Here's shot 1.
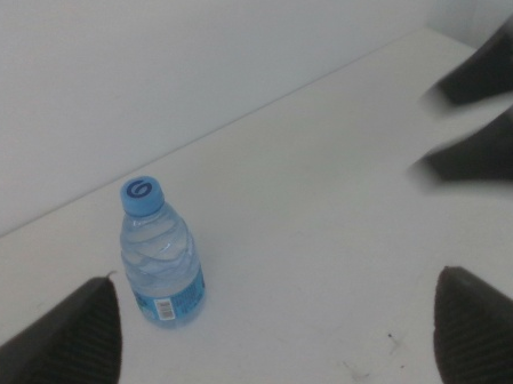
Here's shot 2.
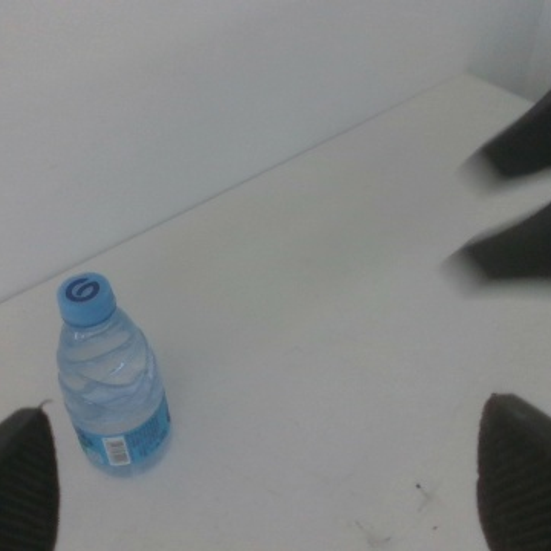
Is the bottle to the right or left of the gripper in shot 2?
left
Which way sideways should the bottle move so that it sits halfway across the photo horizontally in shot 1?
right
